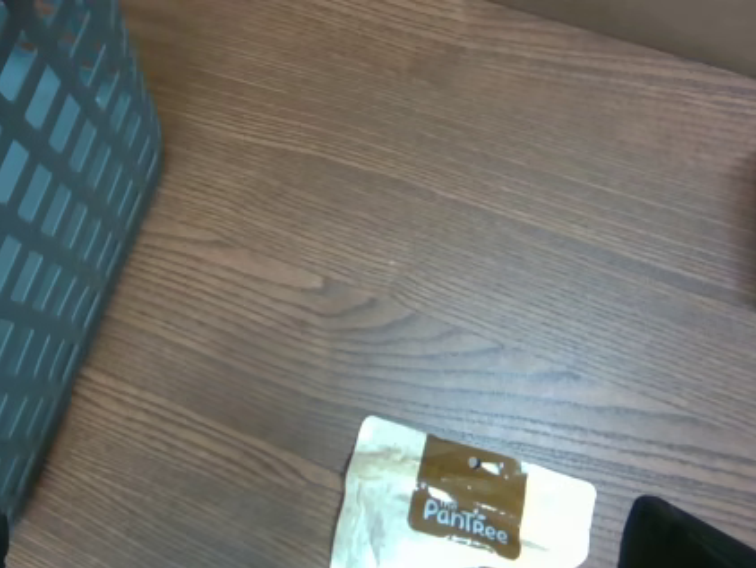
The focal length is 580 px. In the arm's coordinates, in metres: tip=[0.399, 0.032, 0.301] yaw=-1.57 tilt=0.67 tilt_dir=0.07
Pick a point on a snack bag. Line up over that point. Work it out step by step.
Snack bag: at (466, 522)
Where the gripper would land: (325, 467)
Offset right in the image ~ 0.088 m
Offset up in the image ~ -0.032 m
Image right, in the arm's axes = (cos(yaw), sin(yaw)) = (cos(-1.57), sin(-1.57)) = (0.001, -1.000)
Image up, in the arm's axes = (-sin(yaw), cos(yaw)) = (1.000, 0.001)
Move = offset right * image right + offset up * image up = 0.088 * (0.001, -1.000) + (-0.032) * (1.000, 0.001) = (-0.032, -0.088) m
New position = tip + move = (0.399, 0.032) + (-0.032, -0.088) = (0.367, -0.056) m
Distance to move = sqrt((-0.032)**2 + (-0.088)**2) = 0.094 m
Already lined up (within 0.02 m)? 0.094 >= 0.02, so no
